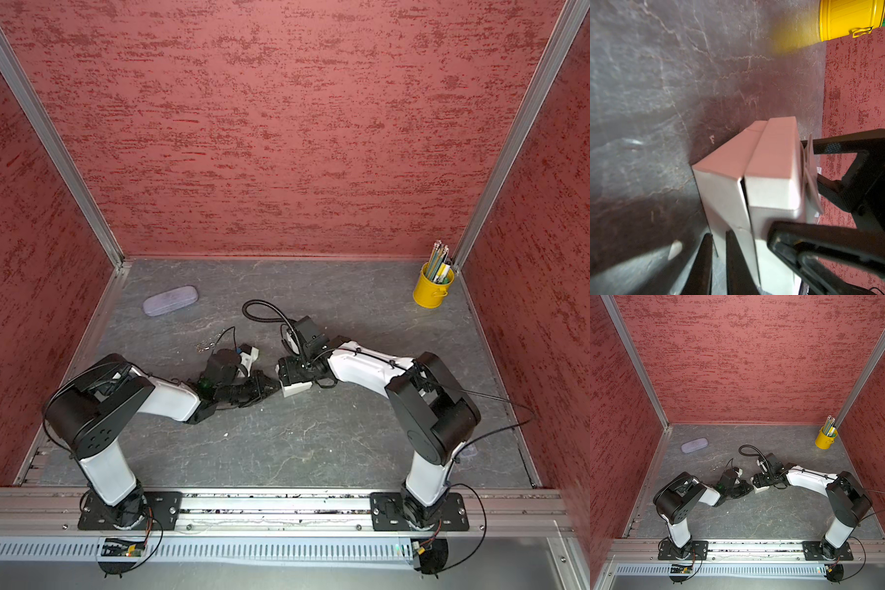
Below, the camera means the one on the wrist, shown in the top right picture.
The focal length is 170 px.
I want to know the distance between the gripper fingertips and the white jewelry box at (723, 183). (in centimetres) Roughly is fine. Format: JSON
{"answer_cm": 4}
